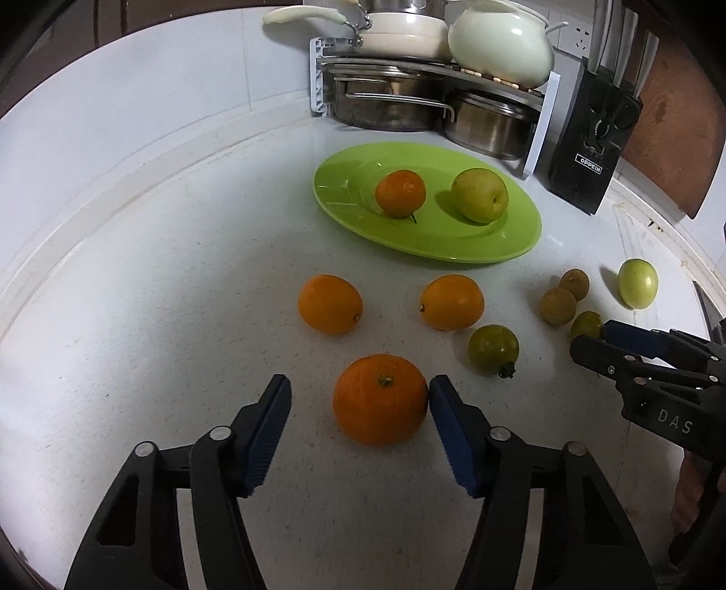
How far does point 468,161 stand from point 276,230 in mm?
242

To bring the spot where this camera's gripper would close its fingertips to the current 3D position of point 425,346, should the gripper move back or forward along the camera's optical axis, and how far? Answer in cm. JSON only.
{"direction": "forward", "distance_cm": 2.7}

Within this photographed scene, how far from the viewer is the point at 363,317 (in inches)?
6.64

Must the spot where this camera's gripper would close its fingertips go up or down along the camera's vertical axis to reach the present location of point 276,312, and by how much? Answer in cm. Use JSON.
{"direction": "up", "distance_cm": 3.2}

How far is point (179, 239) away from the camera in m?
0.21

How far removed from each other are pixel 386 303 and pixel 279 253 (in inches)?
3.57

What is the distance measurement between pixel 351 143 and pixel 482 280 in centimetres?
28.7

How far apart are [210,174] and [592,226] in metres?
0.52

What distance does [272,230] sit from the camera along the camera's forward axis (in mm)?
220

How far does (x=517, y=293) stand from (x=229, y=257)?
22.2 centimetres

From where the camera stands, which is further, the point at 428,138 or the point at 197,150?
the point at 428,138

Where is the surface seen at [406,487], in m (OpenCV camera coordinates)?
(0.022, 0.084, 0.111)

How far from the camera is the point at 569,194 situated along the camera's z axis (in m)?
0.29

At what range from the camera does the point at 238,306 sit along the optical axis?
17.1cm

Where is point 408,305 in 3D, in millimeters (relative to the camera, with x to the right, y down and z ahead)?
(31, -2, 176)

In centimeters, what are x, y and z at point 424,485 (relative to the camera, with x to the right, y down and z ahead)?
(3.1, 8.4, 11.1)

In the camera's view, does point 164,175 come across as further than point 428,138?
No

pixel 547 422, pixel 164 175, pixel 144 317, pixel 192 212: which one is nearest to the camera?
pixel 547 422

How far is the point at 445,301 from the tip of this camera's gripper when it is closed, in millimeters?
62

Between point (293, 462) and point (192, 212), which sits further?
point (192, 212)

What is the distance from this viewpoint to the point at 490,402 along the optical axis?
136mm

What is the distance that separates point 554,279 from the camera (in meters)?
0.20

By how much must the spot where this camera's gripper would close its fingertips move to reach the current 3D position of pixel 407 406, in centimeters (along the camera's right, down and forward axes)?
(1.9, 0.5, -2.5)

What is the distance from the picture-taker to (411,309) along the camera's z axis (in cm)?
17.3

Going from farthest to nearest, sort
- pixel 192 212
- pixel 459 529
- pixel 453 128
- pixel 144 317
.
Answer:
1. pixel 453 128
2. pixel 192 212
3. pixel 144 317
4. pixel 459 529

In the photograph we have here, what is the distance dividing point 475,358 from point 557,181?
333 millimetres

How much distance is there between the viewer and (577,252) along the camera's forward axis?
22.5cm
